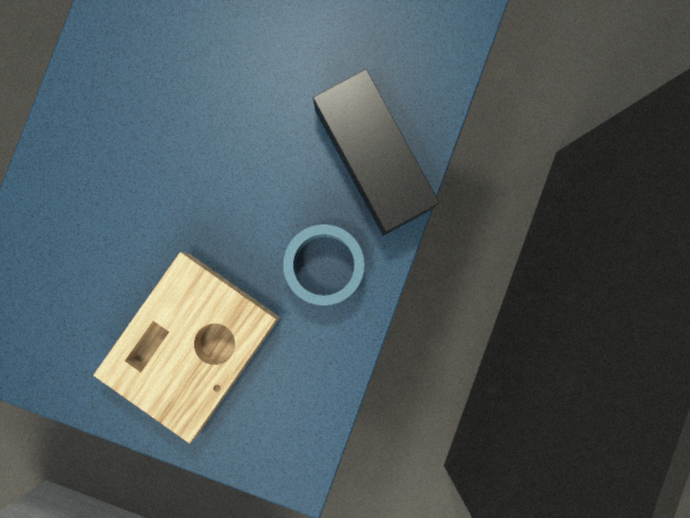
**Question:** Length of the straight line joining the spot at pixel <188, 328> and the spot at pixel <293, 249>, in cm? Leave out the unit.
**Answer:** 16.2

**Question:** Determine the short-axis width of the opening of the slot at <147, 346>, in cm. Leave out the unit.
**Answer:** 2.5

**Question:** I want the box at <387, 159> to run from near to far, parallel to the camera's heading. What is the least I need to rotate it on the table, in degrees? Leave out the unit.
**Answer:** 28

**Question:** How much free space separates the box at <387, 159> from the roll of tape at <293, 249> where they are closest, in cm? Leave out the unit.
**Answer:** 3.5

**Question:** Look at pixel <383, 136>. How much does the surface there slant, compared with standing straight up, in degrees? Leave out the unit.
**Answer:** 90

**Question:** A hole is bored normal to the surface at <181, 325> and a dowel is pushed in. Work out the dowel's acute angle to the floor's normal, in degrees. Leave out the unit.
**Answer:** 0

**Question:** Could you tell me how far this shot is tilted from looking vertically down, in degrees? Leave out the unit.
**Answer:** 2

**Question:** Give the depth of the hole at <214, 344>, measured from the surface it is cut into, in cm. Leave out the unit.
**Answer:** 4.2

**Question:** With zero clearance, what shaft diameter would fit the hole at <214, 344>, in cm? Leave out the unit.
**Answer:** 5.1

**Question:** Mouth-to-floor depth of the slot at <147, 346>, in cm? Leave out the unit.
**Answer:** 3.9

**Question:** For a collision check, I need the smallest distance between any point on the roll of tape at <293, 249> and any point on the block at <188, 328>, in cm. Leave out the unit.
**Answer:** 3.9

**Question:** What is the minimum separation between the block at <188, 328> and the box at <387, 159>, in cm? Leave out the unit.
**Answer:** 17.1

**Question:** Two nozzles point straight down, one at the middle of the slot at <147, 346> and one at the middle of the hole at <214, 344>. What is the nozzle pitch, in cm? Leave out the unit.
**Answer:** 8.3

